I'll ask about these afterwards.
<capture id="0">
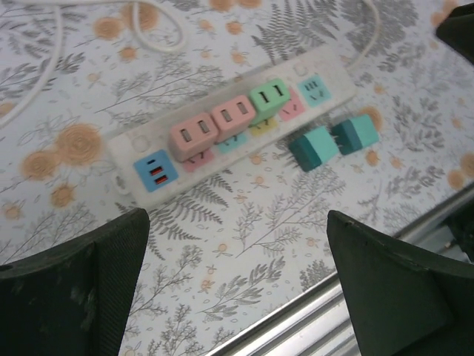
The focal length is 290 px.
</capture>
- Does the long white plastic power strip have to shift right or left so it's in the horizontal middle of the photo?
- Right.
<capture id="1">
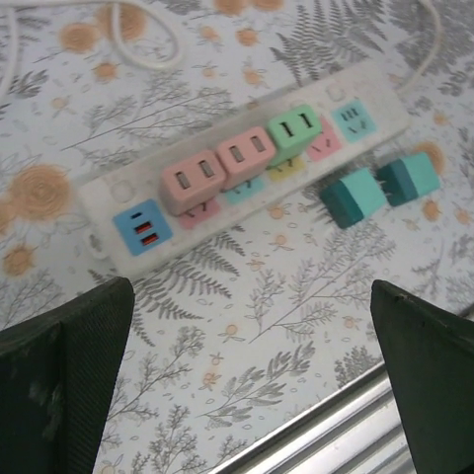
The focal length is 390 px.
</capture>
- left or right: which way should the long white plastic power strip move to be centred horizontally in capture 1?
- Right.
